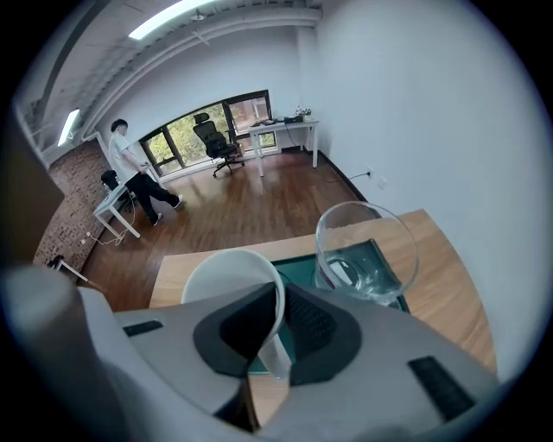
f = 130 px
**Question:** Point x=202, y=177 is less than 1m from camera, true?
(A) Yes
(B) No
**Answer:** B

**Question:** Point x=351, y=181 and the cup wall @ x=234, y=277: which is further from the camera?
(A) point x=351, y=181
(B) the cup wall @ x=234, y=277
**Answer:** A

**Question:** What depth does the camera see point x=187, y=115 at?
(A) 2.03m
(B) 1.25m
(C) 3.31m
**Answer:** A

**Question:** From this vantage point, how far off is point x=261, y=148?
(A) 7.41m
(B) 4.56m
(C) 12.03m
(D) 2.81m
**Answer:** D

**Question:** Depth estimate for point x=310, y=135, please.
(A) 2.14m
(B) 4.49m
(C) 1.02m
(D) 9.42m
**Answer:** A

**Question:** Does point x=225, y=144 fall at a range of less than 0.9m from the camera?
(A) Yes
(B) No
**Answer:** B

**Question:** how far between point x=292, y=100 and the cup wall @ x=234, y=277
(A) 1.85m
(B) 1.11m
(C) 3.10m
**Answer:** C

